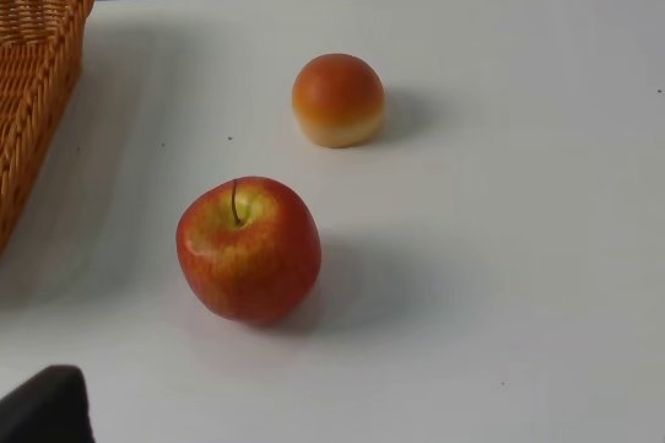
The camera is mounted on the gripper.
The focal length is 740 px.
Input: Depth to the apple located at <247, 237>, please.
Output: roughly 390 millimetres
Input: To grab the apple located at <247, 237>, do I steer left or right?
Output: left
